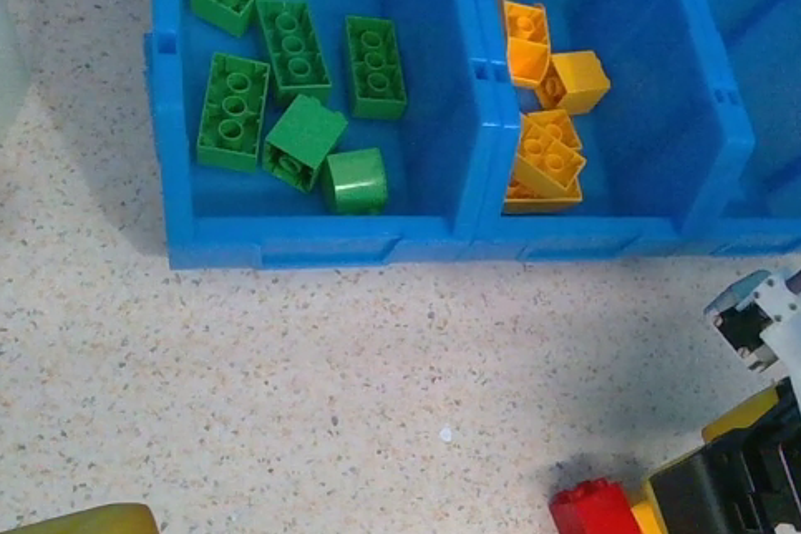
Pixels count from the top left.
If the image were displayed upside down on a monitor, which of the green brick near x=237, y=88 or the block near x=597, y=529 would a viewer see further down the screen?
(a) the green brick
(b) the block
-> a
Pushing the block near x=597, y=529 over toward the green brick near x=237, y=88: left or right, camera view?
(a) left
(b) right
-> a
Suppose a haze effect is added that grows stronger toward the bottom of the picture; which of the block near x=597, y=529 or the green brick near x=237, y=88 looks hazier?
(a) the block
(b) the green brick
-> a
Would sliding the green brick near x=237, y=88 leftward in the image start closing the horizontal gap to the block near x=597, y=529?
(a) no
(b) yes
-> a
